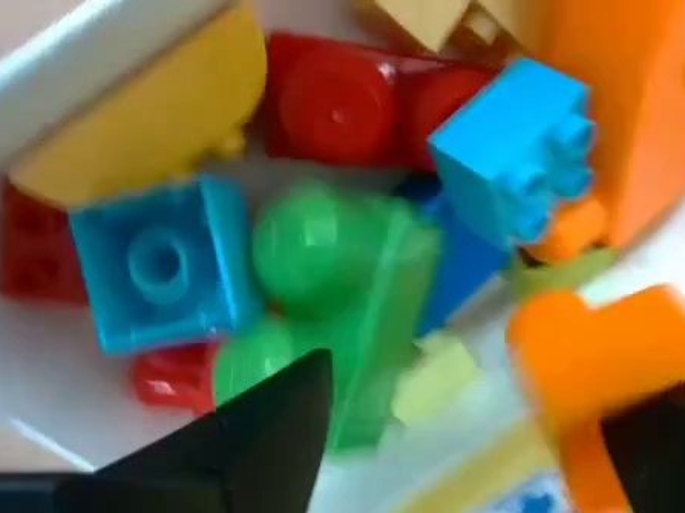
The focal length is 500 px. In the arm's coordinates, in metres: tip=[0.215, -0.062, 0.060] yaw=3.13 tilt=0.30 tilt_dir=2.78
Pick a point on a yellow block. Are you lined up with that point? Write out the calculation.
Yellow block: at (152, 114)
Where the gripper would land: (431, 317)
Offset right in the image ≈ -0.059 m
Offset up in the image ≈ 0.050 m
Image right, in the arm's axes = (cos(yaw), sin(yaw)) = (cos(3.13), sin(3.13)) = (-1.000, 0.012)
Image up, in the arm's axes = (-sin(yaw), cos(yaw)) = (-0.012, -1.000)
Move = offset right × image right + offset up × image up = -0.059 × (-1.000, 0.012) + 0.050 × (-0.012, -1.000) = (0.058, -0.051) m
Goal = tip + move = (0.215, -0.062) + (0.058, -0.051) = (0.273, -0.113) m
Distance to move = √(0.058² + (-0.051)²) = 0.077 m
Lined up (within 0.02 m)? 0.077 ≥ 0.02, so no
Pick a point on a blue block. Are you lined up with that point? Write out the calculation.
Blue block: at (157, 276)
Where the gripper would land: (431, 317)
Offset right in the image ≈ -0.062 m
Offset up in the image ≈ 0.019 m
Image right, in the arm's axes = (cos(yaw), sin(yaw)) = (cos(3.13), sin(3.13)) = (-1.000, 0.012)
Image up, in the arm's axes = (-sin(yaw), cos(yaw)) = (-0.012, -1.000)
Move = offset right × image right + offset up × image up = -0.062 × (-1.000, 0.012) + 0.019 × (-0.012, -1.000) = (0.062, -0.020) m
Goal = tip + move = (0.215, -0.062) + (0.062, -0.020) = (0.277, -0.082) m
Distance to move = √(0.062² + (-0.020)²) = 0.065 m
Lined up (within 0.02 m)? 0.065 ≥ 0.02, so no
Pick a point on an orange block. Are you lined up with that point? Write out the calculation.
Orange block: at (607, 365)
Where the gripper would land: (431, 317)
Offset right in the image ≈ 0.016 m
Offset up in the image ≈ 0.014 m (measured in the arm's xy plane; from this camera angle, the point appears below the landing spot)
Image right, in the arm's axes = (cos(yaw), sin(yaw)) = (cos(3.13), sin(3.13)) = (-1.000, 0.012)
Image up, in the arm's axes = (-sin(yaw), cos(yaw)) = (-0.012, -1.000)
Move = offset right × image right + offset up × image up = 0.016 × (-1.000, 0.012) + 0.014 × (-0.012, -1.000) = (-0.016, -0.014) m
Goal = tip + move = (0.215, -0.062) + (-0.016, -0.014) = (0.199, -0.076) m
Distance to move = √((-0.016)² + (-0.014)²) = 0.021 m
Lined up (within 0.02 m)? 0.021 ≥ 0.02, so no
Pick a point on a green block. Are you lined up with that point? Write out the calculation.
Green block: at (334, 291)
Where the gripper would land: (431, 317)
Offset right in the image ≈ -0.025 m
Offset up in the image ≈ 0.014 m
Image right, in the arm's axes = (cos(yaw), sin(yaw)) = (cos(3.13), sin(3.13)) = (-1.000, 0.012)
Image up, in the arm's axes = (-sin(yaw), cos(yaw)) = (-0.012, -1.000)
Move = offset right × image right + offset up × image up = -0.025 × (-1.000, 0.012) + 0.014 × (-0.012, -1.000) = (0.025, -0.014) m
Goal = tip + move = (0.215, -0.062) + (0.025, -0.014) = (0.240, -0.076) m
Distance to move = √(0.025² + (-0.014)²) = 0.029 m
Lined up (within 0.02 m)? 0.029 ≥ 0.02, so no
